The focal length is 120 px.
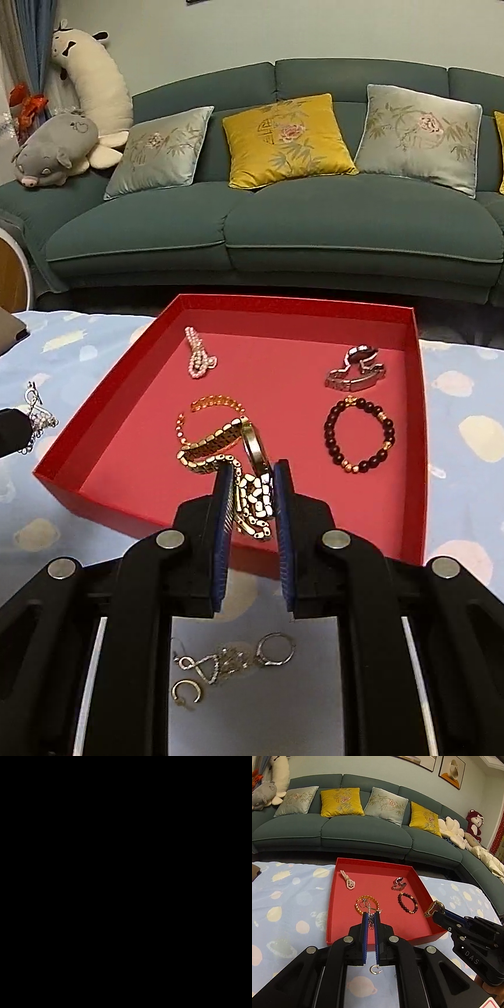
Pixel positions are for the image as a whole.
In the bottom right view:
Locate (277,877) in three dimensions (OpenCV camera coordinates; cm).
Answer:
(-29.9, -1.8, 26.5)

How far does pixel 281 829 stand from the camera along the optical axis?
2.061 feet

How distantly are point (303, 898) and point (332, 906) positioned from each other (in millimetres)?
81

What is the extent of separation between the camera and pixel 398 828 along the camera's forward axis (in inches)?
38.25

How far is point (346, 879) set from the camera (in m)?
0.318

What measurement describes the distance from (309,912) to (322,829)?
0.720 metres

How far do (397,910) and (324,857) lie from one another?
40.13 inches

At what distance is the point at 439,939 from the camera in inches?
9.87

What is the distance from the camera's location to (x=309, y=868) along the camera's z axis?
1.074 feet

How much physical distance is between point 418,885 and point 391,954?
306 millimetres

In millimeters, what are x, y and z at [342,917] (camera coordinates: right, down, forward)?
(-75, 75, 240)

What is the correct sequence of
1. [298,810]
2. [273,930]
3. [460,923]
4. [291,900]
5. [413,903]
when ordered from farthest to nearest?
[298,810] > [413,903] > [291,900] > [273,930] > [460,923]

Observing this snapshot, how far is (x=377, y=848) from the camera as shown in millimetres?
870

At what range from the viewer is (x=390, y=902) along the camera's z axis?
31.1 cm

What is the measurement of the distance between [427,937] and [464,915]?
10.41 inches

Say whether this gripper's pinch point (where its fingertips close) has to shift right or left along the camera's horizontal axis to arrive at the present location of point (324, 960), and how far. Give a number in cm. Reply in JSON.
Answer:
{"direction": "left", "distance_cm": 2.6}

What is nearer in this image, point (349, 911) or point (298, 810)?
point (349, 911)

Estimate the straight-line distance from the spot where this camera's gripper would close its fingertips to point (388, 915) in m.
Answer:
0.156

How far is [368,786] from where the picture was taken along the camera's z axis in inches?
42.11

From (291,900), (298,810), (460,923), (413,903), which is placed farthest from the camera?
(298,810)

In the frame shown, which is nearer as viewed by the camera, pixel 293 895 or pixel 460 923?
pixel 460 923

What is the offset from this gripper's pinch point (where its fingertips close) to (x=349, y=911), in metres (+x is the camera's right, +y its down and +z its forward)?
(-0.056, 0.027, 0.126)

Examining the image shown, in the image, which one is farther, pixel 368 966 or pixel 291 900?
pixel 291 900

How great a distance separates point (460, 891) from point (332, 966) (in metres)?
0.578

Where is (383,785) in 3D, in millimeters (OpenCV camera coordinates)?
(89, -1171, 1103)

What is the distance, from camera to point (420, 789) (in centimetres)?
121.4

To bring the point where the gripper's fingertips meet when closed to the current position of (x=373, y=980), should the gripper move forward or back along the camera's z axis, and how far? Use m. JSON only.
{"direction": "forward", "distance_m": 0.028}
